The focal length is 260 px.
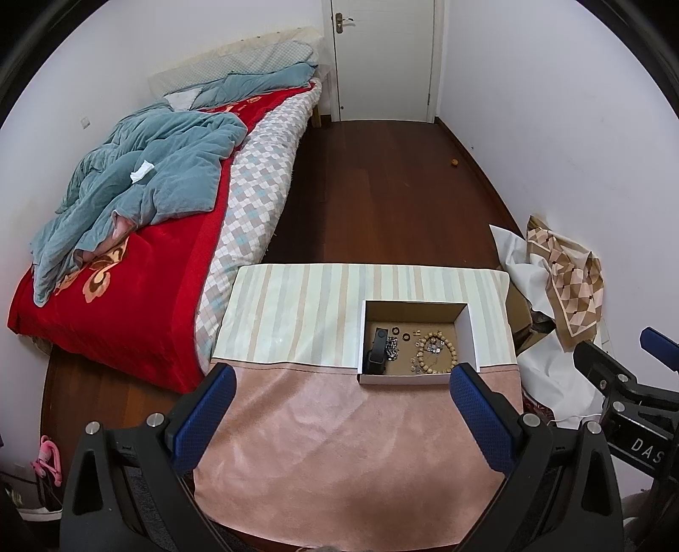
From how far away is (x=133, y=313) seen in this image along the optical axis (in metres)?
0.431

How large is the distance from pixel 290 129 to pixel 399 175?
2.544 feet

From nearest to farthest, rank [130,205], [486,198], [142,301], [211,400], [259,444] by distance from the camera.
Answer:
[211,400], [259,444], [142,301], [130,205], [486,198]

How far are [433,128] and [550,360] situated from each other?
81.70 inches

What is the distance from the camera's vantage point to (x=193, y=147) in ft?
2.062

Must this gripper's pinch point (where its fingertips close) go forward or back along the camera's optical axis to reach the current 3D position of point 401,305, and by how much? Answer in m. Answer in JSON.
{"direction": "forward", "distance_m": 0.286}

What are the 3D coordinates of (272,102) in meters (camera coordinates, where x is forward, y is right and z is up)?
(1.101, -0.369, 0.997)

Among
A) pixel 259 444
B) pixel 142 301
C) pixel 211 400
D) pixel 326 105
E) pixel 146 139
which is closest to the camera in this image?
pixel 211 400

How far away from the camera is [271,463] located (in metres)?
0.338

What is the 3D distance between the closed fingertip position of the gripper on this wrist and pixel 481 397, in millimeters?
72

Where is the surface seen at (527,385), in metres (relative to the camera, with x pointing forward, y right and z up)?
(0.666, 0.625, -0.326)

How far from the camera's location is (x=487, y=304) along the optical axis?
0.473m

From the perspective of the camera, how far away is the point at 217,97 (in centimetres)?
133.3

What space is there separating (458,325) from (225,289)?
0.460 meters

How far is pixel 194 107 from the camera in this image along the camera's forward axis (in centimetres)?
136.5

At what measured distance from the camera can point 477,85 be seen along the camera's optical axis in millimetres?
1107

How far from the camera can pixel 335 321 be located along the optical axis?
0.470 metres

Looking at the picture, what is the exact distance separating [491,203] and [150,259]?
64.97 inches

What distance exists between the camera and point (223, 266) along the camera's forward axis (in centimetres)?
52.2

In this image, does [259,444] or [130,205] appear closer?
[259,444]

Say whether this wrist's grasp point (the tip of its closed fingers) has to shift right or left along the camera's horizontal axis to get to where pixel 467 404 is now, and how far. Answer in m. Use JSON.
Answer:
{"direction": "right", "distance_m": 0.052}

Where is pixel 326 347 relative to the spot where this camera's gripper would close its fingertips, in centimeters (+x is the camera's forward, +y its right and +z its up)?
(31.5, -2.6, -6.8)

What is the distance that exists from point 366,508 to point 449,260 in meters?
1.043

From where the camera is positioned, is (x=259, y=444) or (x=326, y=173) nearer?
(x=259, y=444)

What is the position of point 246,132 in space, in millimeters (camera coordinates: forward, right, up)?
(831, -368, 606)

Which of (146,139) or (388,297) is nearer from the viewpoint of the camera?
(388,297)

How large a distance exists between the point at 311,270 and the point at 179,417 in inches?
18.76
